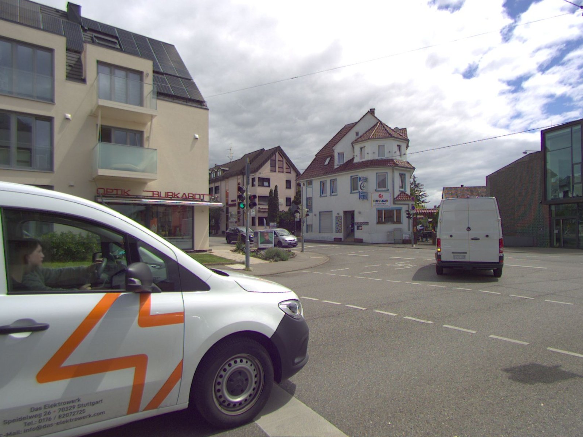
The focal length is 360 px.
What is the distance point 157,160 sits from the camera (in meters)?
17.4

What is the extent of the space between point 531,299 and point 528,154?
32.3 meters

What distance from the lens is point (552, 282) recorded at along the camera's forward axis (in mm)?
10169

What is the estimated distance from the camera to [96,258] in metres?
2.32

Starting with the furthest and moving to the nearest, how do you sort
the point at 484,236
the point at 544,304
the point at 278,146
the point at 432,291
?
the point at 278,146 → the point at 484,236 → the point at 432,291 → the point at 544,304

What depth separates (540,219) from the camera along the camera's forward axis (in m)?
31.5

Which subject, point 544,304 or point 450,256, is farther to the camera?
point 450,256

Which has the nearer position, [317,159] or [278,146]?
[317,159]

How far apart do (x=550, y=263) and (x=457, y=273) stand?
5.77m

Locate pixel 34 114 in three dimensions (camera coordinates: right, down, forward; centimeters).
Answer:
(-1063, -411, 1468)

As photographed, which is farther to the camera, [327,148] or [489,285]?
[327,148]

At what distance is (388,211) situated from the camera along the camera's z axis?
36.0 metres

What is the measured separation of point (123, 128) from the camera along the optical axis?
16.7 m

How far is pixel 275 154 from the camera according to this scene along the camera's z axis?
59041 mm

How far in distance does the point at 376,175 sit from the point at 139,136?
984 inches

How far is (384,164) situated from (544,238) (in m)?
15.1

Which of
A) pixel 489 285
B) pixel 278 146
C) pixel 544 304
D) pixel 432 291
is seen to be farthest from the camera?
pixel 278 146

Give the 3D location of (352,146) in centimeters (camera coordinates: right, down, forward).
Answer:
(670, -767, 3981)

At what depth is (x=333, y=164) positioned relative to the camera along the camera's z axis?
40.2 metres

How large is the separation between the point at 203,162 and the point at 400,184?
24.1 metres

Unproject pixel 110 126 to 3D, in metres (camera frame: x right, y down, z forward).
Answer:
(-8.28, -4.05, 16.27)

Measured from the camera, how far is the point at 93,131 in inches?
619

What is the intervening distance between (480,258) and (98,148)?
14.6m
